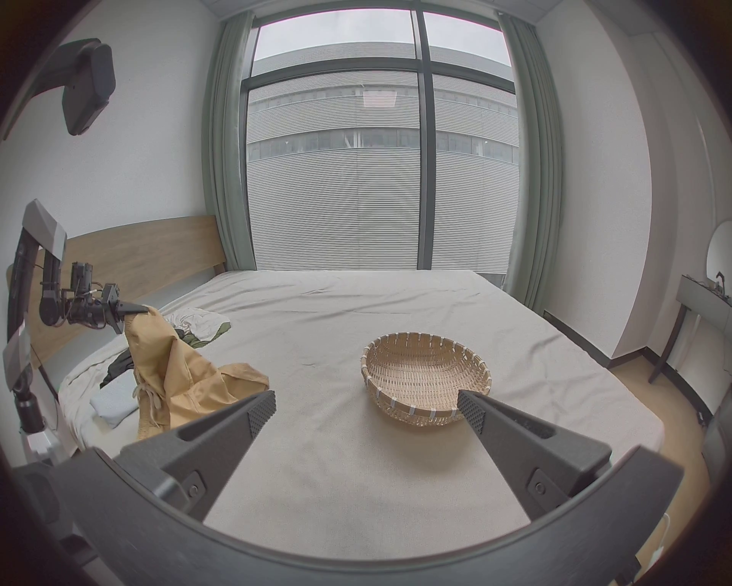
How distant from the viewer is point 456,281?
1151mm

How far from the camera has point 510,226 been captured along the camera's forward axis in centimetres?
127.7

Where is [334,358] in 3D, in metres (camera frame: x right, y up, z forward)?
(-0.087, -0.176, 0.524)

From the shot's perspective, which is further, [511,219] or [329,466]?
[511,219]

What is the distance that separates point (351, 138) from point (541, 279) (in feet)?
5.96

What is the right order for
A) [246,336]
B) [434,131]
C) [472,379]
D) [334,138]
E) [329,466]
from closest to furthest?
[329,466], [472,379], [246,336], [434,131], [334,138]

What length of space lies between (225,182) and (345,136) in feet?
3.08

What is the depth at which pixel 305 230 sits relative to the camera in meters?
1.45

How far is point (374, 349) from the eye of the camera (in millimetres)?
462

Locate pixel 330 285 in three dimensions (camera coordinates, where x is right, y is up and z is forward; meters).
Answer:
(-0.198, 0.047, 1.088)

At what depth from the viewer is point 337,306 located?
0.83 m

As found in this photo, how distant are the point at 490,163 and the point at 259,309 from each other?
174.0 centimetres

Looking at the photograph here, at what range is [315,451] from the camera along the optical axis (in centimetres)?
28.3

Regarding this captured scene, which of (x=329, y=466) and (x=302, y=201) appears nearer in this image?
(x=329, y=466)

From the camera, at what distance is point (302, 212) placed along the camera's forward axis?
1.40 metres

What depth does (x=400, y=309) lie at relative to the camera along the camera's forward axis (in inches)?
31.33

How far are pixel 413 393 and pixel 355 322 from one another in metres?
0.35

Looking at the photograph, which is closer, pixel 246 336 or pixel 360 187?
pixel 246 336

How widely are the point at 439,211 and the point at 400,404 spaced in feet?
4.41

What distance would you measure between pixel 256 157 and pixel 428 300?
1645mm

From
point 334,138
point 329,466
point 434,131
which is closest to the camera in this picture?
point 329,466

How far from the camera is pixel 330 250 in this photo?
1.50 metres

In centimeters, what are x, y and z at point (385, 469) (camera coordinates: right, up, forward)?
(3.2, -28.1, 25.4)
